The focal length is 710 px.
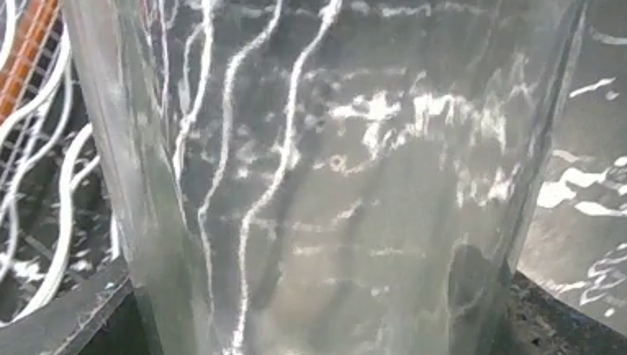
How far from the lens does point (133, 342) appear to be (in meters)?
0.11

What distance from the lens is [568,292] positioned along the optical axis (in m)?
0.32

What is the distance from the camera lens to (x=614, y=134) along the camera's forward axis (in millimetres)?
336

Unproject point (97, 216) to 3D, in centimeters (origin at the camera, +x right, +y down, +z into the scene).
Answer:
(-12.9, 2.3, 42.6)

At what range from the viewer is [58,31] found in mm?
485

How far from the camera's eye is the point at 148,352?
0.12m

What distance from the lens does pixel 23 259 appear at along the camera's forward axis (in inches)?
17.12

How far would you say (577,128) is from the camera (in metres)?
0.34

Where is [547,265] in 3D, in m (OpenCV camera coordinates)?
(0.109, 0.041, 0.326)

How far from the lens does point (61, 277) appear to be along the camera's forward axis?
15.90 inches
